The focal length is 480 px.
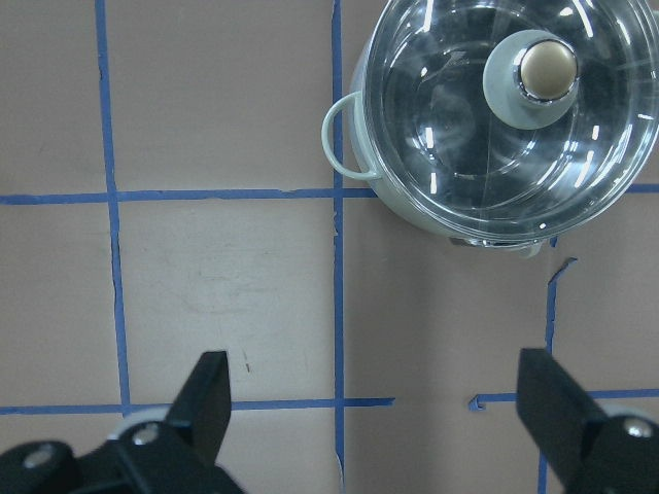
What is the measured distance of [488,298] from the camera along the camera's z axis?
537 mm

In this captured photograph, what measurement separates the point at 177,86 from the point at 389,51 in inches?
9.44

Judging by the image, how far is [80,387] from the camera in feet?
1.74

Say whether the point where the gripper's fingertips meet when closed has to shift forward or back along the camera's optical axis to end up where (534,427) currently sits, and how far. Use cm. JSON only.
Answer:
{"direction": "back", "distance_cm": 2.6}

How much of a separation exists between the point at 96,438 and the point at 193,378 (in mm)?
510

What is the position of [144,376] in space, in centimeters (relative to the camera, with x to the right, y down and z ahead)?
(-21.4, 14.5, 53.3)

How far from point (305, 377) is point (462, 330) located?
184 mm

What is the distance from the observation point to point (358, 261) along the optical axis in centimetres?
52.7

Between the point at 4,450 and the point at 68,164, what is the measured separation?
0.33m

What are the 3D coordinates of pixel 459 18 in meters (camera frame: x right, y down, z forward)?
(0.109, -0.203, 0.429)

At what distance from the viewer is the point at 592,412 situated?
108 millimetres

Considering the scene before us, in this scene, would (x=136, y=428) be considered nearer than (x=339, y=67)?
Yes

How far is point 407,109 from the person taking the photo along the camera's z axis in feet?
1.47

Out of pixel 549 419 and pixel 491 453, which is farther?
pixel 491 453

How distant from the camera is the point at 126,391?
0.53 m

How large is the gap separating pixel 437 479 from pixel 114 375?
0.39 metres

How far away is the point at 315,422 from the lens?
0.55 metres

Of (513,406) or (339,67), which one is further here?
(513,406)

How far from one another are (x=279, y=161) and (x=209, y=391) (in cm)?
41.1

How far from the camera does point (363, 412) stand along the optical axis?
54.6 cm

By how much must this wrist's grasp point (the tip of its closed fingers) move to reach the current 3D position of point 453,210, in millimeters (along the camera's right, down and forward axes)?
(85, -68, 243)

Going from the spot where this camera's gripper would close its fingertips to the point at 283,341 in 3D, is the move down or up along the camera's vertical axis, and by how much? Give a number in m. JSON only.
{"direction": "down", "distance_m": 0.068}

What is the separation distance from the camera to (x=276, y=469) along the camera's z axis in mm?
550

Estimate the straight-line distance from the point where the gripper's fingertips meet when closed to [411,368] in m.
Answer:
0.40

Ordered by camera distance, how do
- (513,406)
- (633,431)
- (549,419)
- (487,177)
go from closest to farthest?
1. (633,431)
2. (549,419)
3. (487,177)
4. (513,406)

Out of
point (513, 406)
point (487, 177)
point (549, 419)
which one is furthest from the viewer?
point (513, 406)

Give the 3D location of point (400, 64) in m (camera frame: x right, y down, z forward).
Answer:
(0.054, -0.159, 0.422)
